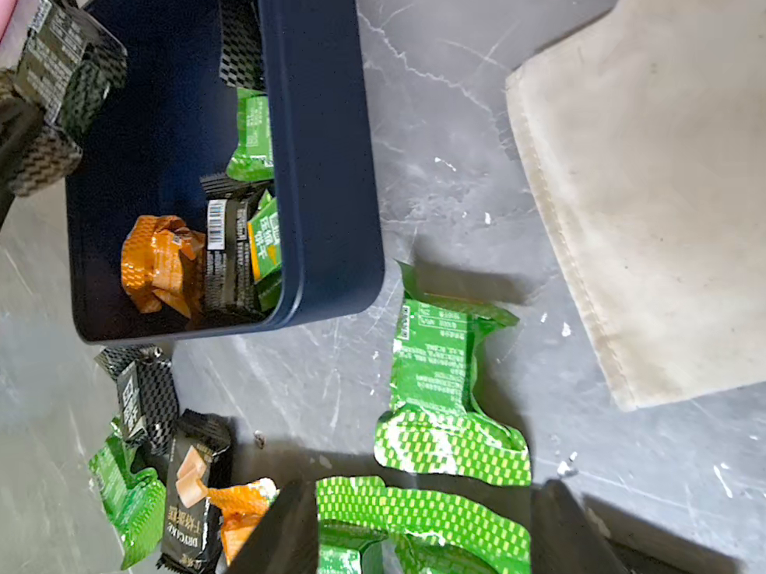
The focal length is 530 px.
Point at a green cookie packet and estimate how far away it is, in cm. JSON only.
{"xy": [437, 434], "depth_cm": 22.7}
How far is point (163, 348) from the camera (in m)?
0.356
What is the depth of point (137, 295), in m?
0.327
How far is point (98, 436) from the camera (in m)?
0.402
